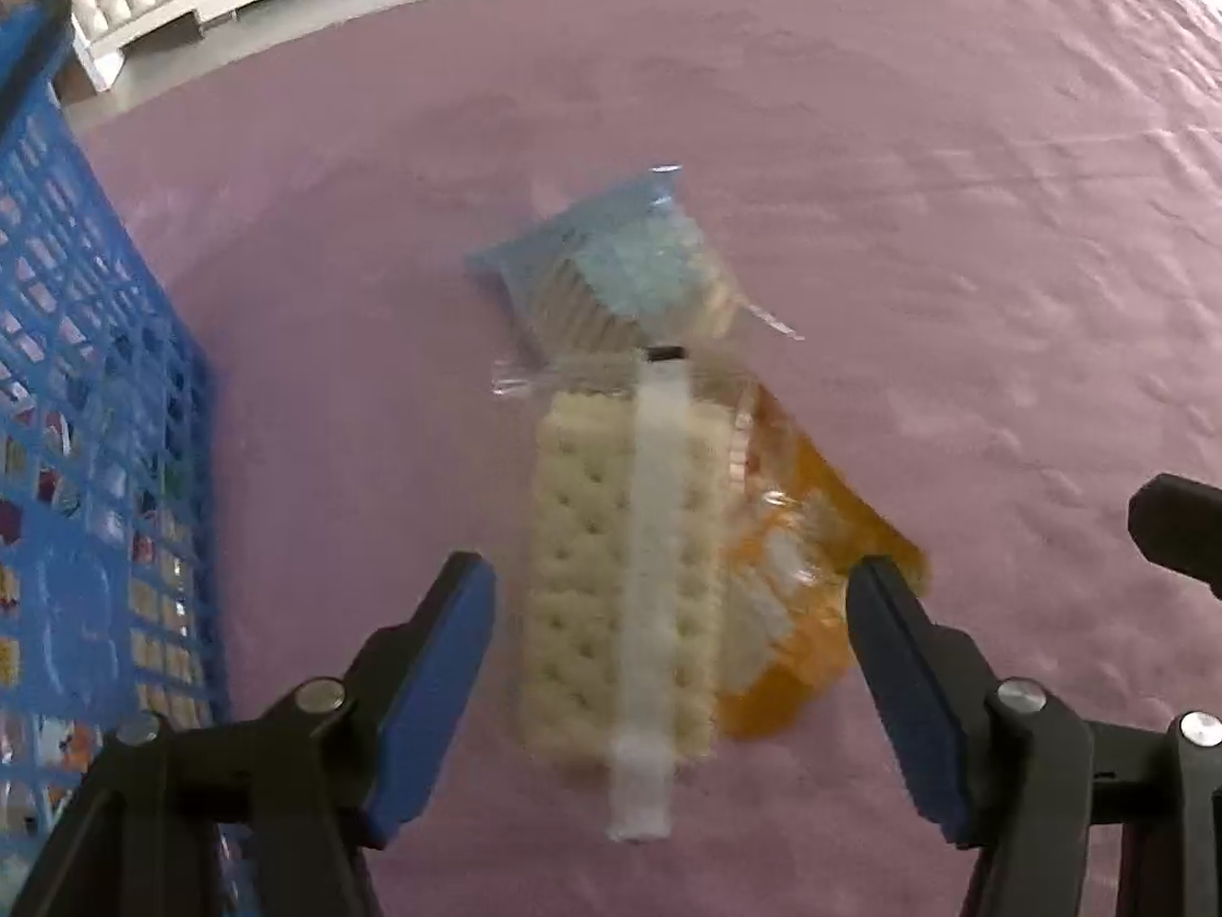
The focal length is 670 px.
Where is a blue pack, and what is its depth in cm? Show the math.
Pixel: (617, 282)
Edges: (519, 333), (706, 241)
Size in the image = √((706 - 519)² + (333 - 241)²) = 208 px
Physical size ≈ 5.9 cm
Depth = focal length × physical size / size in the image = 670 × 5.9 / 208 = 19.0 cm
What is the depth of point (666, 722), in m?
0.127
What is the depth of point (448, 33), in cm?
26.9
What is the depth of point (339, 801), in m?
0.055
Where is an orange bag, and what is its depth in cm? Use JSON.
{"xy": [797, 616], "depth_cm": 14.8}
